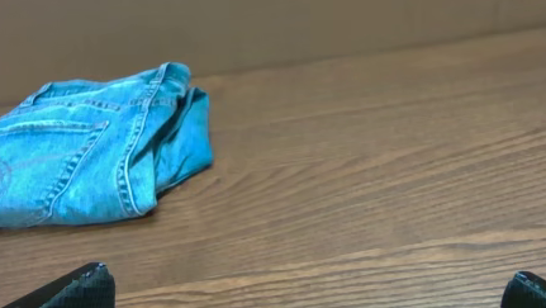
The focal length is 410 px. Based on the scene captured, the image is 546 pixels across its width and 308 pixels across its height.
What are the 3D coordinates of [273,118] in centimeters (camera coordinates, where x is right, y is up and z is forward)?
(0.1, 4.2, 48.8)

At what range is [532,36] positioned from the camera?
0.569 metres

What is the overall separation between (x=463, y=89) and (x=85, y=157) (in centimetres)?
41.7

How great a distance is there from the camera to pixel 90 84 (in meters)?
0.521

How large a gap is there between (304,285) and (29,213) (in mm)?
246

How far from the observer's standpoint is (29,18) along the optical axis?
1.857 ft

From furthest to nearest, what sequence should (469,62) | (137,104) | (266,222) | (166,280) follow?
(469,62)
(137,104)
(266,222)
(166,280)

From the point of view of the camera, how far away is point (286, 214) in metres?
0.352

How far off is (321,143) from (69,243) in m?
0.248

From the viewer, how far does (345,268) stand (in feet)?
0.975

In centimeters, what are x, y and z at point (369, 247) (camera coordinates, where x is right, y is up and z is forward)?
(7.3, -7.1, 30.8)

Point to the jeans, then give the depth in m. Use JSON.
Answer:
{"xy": [56, 154], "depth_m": 0.406}

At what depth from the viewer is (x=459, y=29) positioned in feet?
1.937

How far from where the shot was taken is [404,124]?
434 millimetres

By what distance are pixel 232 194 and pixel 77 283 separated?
300mm

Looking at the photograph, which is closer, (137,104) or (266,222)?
(266,222)

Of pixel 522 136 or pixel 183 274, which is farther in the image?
pixel 522 136

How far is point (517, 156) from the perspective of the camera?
1.188ft
